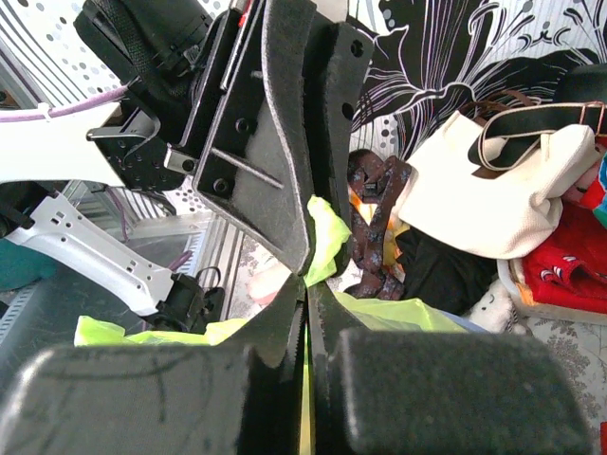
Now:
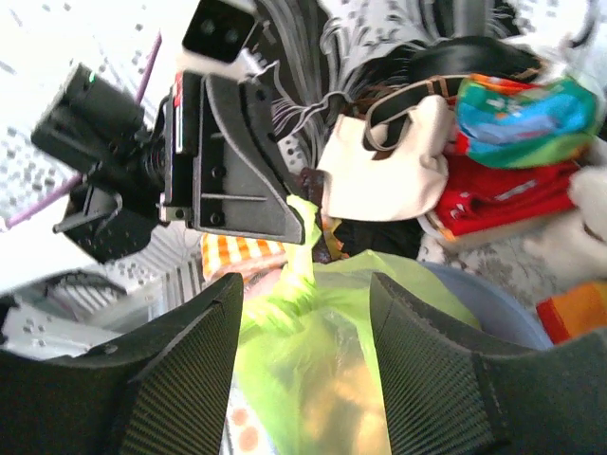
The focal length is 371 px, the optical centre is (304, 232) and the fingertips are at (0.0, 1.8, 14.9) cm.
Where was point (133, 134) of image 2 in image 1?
[184, 50]
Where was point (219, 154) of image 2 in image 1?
[257, 102]
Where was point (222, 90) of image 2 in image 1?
[289, 10]
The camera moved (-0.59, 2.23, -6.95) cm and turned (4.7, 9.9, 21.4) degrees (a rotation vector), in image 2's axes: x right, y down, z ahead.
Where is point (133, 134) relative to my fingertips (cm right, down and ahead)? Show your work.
Match in image 1: (184, 50)
Lens distortion: small
Without the rotation = (184, 50) rotated by (-4.7, -9.9, -21.4) degrees = (57, 142)
Parallax in x = 57 - 133 = -76 px
Pixels from centre = 57 - 304 = -247 px
Depth = (focal length · move right - pixels from centre · move ahead) / parallax = (371 · (-0.59) - (-247) · (-6.95)) / (-76) = (-218.89 - 1716.65) / (-76) = -1935.54 / (-76) = 25.5 cm
Right of the camera ≈ -12.0 cm
Down from the camera ≈ -6.9 cm
Offset = (right, down, depth) - fingertips = (-12.0, -6.9, 25.5) - (0.0, 1.8, 14.9) = (-12.0, -8.7, 10.6) cm
Between the fingers? no
